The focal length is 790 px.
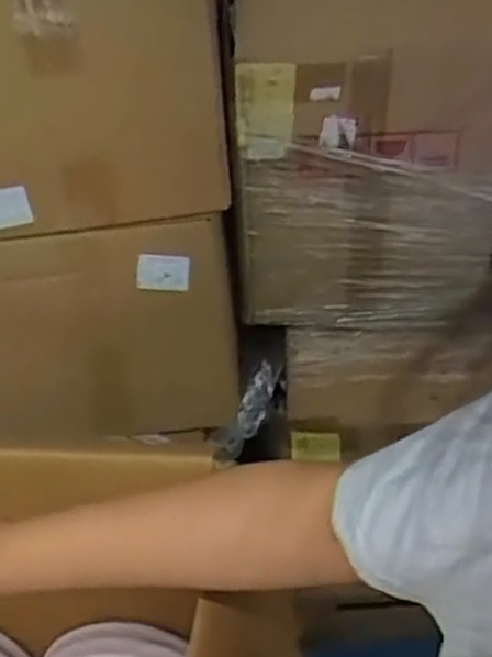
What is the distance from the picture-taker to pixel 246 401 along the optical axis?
124.6cm

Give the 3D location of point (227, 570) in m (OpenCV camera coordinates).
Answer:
(-0.012, 0.154, 0.497)

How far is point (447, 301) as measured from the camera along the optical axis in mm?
1099

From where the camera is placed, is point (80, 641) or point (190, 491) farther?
point (80, 641)

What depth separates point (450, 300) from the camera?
1.10 m

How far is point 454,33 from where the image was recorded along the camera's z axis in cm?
94.5

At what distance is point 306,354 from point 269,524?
0.68 metres

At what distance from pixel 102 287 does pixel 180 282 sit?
101 mm

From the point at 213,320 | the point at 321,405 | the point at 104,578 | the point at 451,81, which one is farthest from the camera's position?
the point at 321,405

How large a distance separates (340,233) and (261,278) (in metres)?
0.13

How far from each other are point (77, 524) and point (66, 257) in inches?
21.96

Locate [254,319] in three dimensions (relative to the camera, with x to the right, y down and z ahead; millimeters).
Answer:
(12, -14, 1153)

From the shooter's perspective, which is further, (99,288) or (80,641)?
(99,288)

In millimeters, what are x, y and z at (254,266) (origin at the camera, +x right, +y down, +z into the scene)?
(11, -87, 1108)

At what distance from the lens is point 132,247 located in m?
0.98

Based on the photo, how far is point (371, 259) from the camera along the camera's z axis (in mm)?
1078

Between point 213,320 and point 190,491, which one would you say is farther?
point 213,320

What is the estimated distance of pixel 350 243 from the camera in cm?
106.8

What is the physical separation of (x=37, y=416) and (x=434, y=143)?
652 millimetres

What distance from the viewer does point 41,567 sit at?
18.94 inches

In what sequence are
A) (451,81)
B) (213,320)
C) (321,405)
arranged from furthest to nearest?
(321,405)
(213,320)
(451,81)

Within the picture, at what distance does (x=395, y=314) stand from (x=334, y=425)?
206 millimetres

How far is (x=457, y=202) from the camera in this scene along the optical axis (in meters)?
1.02
